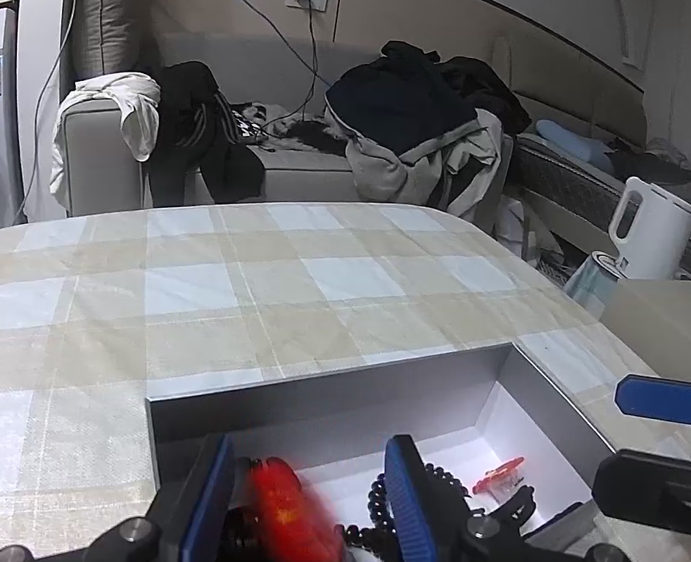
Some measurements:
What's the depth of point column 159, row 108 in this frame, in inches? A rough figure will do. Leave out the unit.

38

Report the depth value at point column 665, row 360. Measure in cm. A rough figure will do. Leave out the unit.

34

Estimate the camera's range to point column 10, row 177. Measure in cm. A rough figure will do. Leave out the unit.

89

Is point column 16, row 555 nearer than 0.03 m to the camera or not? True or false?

False

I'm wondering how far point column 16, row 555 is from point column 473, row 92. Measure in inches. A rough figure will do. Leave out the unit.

61

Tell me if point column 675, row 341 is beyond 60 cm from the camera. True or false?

False

